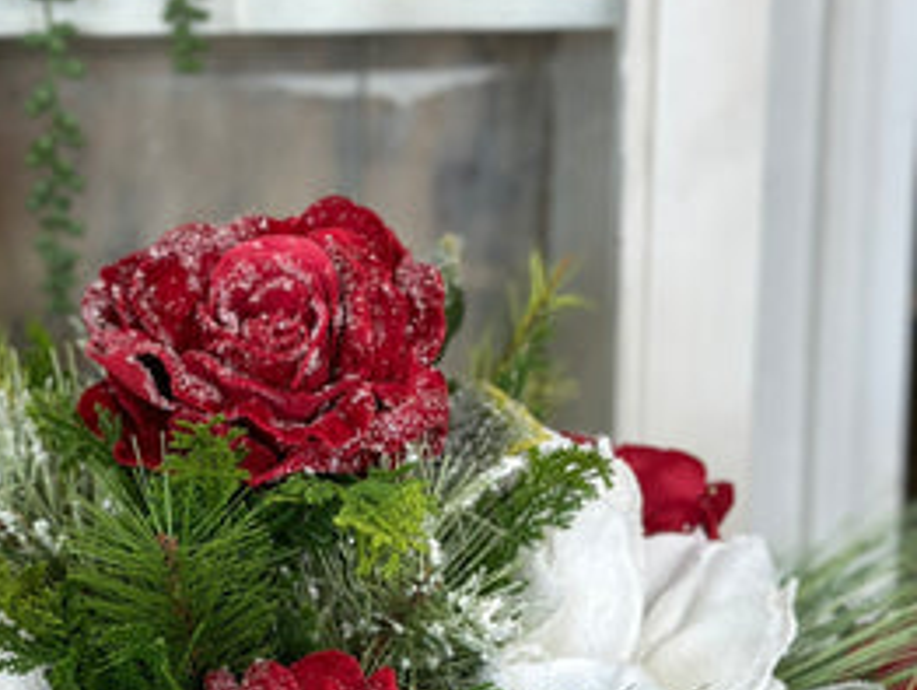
Prompt: What distance separates the white painted wood trim seen at (253,8) from the camera?
A: 25.7 in B: 46.8 in
Response: B

Prompt: Could you estimate how far the cedar foliage sprig seen at (530,341) is from the camera?
A: 64.4 in B: 94.1 in C: 44.1 in
Response: C

Prompt: Find the distance between the spot at pixel (533,621) and the camera.
A: 37.9 in B: 83.0 in
Response: A

Prompt: the spot at pixel (5,295) vs the spot at pixel (456,499), which is further away
A: the spot at pixel (456,499) B: the spot at pixel (5,295)
Response: B

Prompt: Guess how far the spot at pixel (663,197) is from the lens.
A: 47.5 in B: 80.9 in
Response: A

